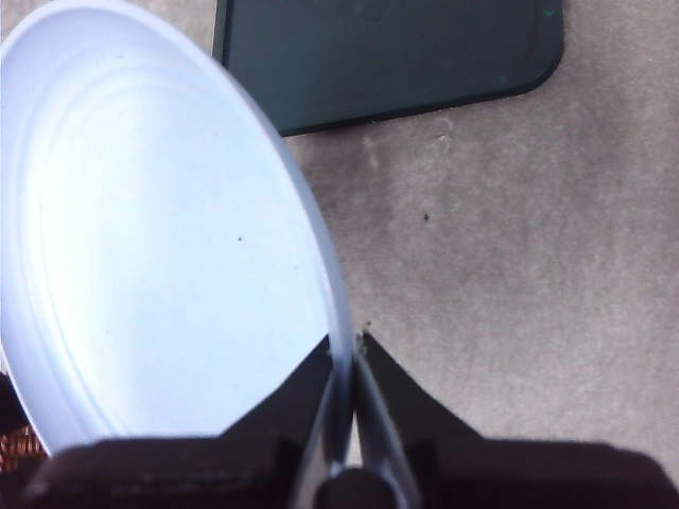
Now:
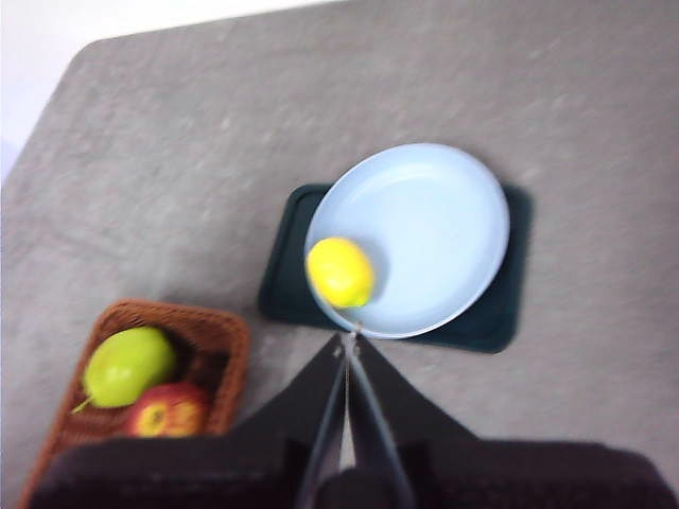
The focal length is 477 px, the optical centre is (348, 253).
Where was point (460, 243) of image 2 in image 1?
out of view
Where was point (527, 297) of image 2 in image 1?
out of view
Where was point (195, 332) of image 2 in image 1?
hidden
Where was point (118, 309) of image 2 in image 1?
hidden
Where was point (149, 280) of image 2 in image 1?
hidden
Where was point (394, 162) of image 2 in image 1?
out of view
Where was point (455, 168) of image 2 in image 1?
out of view
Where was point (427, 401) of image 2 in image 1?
on the gripper
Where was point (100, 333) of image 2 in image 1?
hidden
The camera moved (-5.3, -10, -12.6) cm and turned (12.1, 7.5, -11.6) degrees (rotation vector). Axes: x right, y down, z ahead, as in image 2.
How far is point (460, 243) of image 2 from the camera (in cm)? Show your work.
In image 1: out of view, so can't triangulate
Estimated depth ≈ 45.7 cm
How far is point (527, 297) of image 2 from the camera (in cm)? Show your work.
In image 1: out of view, so can't triangulate
Estimated depth ≈ 42.7 cm
